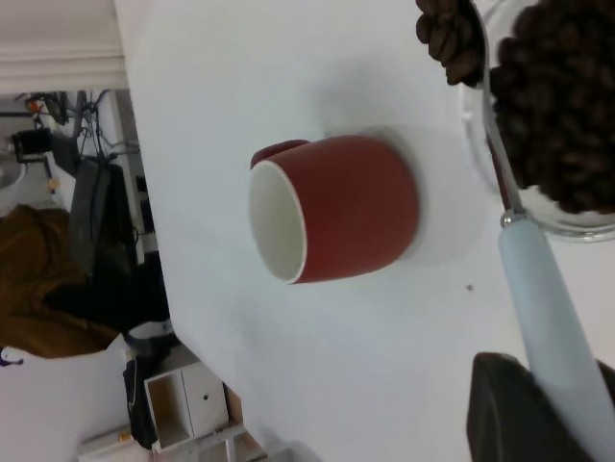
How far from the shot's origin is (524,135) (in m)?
0.21

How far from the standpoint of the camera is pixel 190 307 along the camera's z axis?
34.37 inches

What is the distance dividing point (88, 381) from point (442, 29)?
370.9 centimetres

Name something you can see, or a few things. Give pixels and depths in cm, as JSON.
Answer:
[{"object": "red cup", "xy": [336, 207], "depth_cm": 33.7}]

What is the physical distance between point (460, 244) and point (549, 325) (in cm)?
25.1

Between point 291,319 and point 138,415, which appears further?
point 138,415

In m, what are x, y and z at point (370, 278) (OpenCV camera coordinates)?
(0.051, 0.031, 0.442)

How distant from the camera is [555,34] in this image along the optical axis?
0.20 metres

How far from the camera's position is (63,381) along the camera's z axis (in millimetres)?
3425

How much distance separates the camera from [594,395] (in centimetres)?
9.8

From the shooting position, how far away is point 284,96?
49.0cm

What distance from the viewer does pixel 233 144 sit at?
604 millimetres

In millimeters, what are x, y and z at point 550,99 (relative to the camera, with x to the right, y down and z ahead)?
(83, -47, 199)

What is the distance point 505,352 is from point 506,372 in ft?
0.79

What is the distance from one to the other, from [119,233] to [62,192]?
1.09m

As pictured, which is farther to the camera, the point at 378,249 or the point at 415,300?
the point at 415,300

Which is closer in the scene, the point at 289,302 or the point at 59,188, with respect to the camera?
the point at 289,302

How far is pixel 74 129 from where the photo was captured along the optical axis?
1.70 metres
